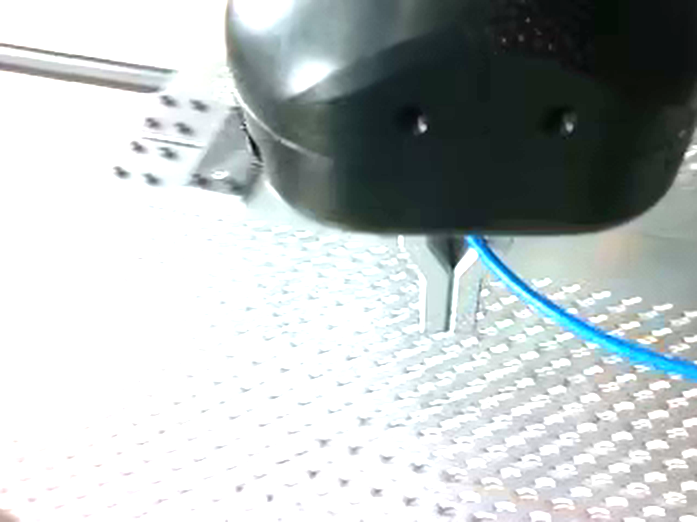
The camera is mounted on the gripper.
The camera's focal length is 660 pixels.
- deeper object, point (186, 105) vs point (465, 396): point (186, 105)
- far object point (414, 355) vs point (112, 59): point (112, 59)
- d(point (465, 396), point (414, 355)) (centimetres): 4.4
